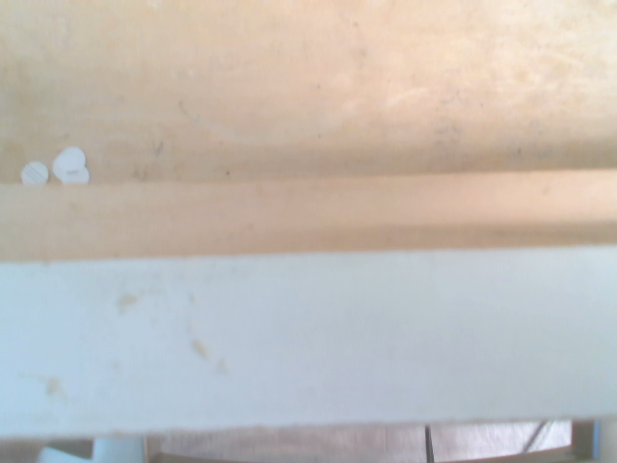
Please report the distance between the lens and point [534, 442]. Give it in inches. Leave out the unit.
35.7
Please report the distance between the lens and point [534, 444]. Give it in inches. Leave out the unit.
35.7
Taking depth into account, what's the distance between point [534, 442] and point [534, 444], in inches? Leave out the unit.
0.1
